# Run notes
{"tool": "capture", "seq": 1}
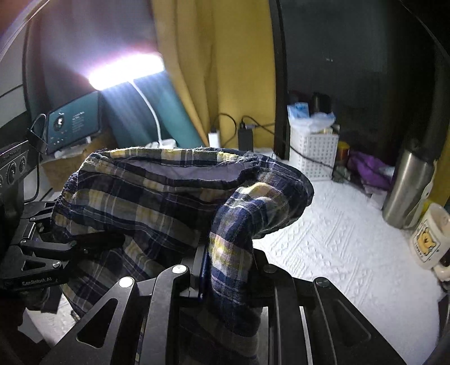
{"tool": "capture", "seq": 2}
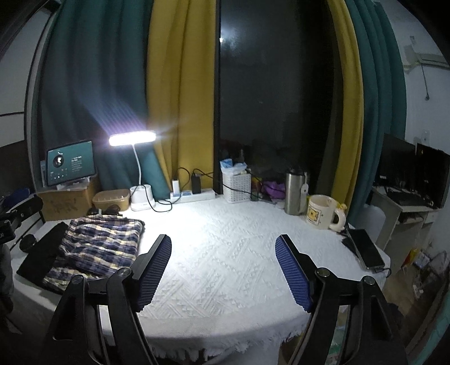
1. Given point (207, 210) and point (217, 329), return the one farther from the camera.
Point (207, 210).
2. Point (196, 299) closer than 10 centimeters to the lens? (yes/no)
No.
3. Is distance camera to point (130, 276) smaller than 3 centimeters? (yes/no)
No.
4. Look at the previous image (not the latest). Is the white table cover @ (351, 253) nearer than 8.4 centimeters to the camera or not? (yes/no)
No.
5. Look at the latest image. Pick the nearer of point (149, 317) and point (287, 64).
Point (149, 317).
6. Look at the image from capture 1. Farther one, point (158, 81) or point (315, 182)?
Point (315, 182).
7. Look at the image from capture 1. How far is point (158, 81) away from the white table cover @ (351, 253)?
~48.1 centimeters.
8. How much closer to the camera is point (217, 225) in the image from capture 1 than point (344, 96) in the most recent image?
47.6 centimeters.
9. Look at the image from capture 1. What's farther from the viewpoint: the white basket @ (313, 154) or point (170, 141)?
Point (170, 141).
